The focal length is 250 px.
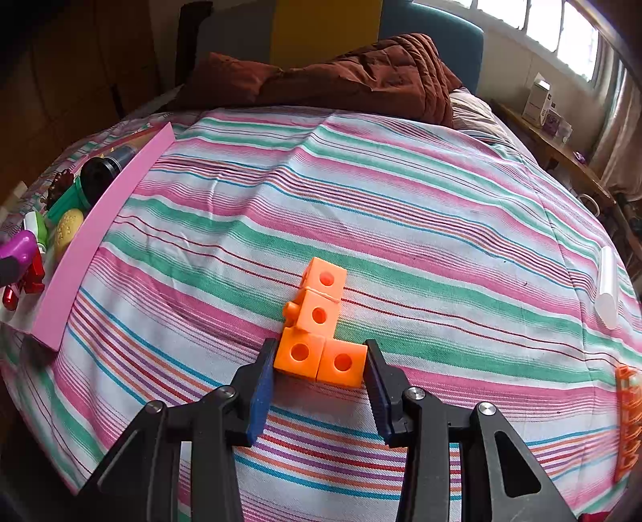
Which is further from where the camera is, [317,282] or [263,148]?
[263,148]

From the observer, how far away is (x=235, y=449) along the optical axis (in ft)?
0.30

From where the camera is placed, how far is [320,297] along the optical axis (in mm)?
118

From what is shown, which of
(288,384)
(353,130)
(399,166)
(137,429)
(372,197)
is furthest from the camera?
(353,130)

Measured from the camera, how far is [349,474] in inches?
3.45

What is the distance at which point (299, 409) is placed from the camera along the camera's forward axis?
0.347 ft

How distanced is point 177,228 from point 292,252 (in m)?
0.10

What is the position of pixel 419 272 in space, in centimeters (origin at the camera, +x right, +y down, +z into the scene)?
(6.7, -0.5, 15.5)

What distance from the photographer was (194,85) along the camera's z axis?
0.932ft

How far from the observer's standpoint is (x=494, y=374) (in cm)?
11.4

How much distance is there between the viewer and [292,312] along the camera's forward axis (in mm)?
114

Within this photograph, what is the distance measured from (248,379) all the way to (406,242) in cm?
13.9

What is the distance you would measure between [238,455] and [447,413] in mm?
91

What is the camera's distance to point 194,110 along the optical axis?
331 mm

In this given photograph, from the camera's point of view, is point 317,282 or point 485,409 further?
point 317,282

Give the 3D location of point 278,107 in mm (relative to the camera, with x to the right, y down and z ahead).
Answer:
(-63, -267, 309)

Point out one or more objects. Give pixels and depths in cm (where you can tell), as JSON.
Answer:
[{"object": "linked cubes", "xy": [321, 329], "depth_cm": 11.2}, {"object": "striped bed", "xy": [441, 225], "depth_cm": 18.1}, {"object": "pink tray", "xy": [86, 245]}]

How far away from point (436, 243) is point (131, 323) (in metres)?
0.22
